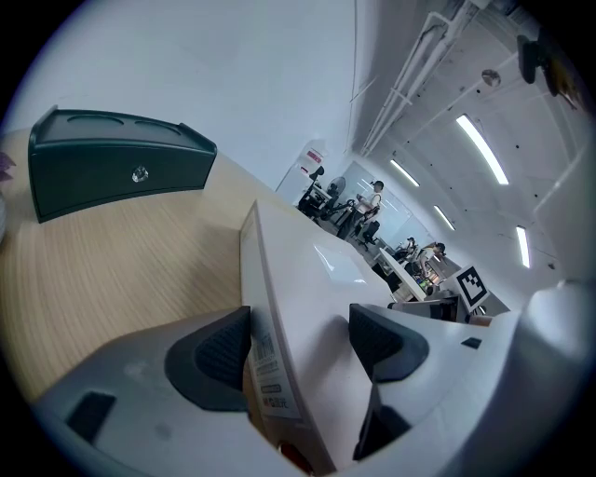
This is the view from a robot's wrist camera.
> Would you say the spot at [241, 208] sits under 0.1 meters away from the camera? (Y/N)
N.
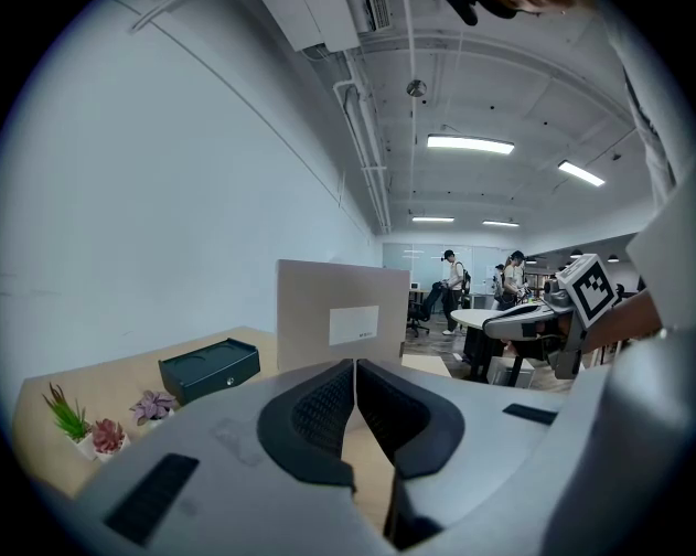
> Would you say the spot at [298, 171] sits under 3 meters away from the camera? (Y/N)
Y.
